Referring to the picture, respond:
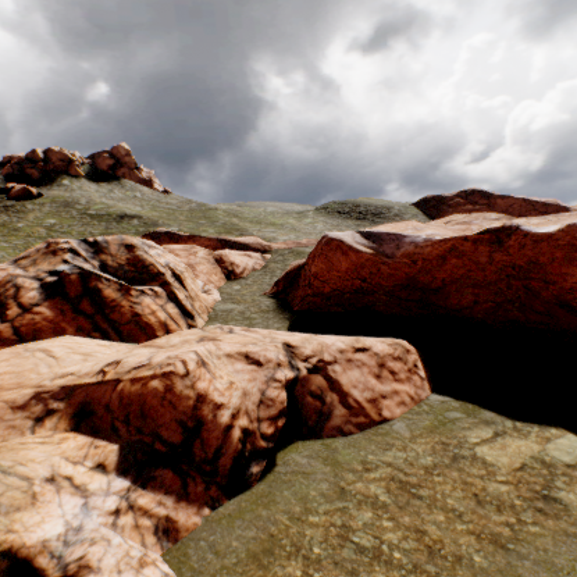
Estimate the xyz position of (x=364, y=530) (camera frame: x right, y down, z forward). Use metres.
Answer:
(2.20, 6.89, 12.52)

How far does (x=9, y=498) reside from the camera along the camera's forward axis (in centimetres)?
1010

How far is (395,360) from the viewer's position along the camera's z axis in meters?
20.7

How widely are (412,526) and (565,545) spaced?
420 cm

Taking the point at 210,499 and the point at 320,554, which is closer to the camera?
the point at 320,554

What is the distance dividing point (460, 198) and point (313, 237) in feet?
95.6

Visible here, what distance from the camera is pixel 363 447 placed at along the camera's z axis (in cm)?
1656

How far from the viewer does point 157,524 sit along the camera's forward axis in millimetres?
11688

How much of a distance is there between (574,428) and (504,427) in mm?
2814

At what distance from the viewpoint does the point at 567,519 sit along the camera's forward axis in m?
13.0

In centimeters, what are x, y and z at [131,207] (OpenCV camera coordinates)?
(-2292, -1180, 6656)

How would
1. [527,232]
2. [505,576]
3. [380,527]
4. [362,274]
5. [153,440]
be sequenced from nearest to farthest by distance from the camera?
[505,576], [380,527], [153,440], [527,232], [362,274]

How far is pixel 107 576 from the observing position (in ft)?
32.2

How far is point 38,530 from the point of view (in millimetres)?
9838

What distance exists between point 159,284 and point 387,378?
48.2 feet

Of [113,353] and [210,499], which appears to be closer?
[210,499]

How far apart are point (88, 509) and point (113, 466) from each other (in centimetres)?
168

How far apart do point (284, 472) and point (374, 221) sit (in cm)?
5551

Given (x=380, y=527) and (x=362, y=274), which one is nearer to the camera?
(x=380, y=527)

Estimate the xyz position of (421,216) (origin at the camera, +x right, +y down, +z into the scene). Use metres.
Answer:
(21.64, -11.61, 70.90)

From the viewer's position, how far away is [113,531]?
11.0 meters

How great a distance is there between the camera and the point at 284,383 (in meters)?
16.7

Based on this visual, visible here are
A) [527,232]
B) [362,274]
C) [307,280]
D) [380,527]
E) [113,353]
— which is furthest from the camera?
[307,280]
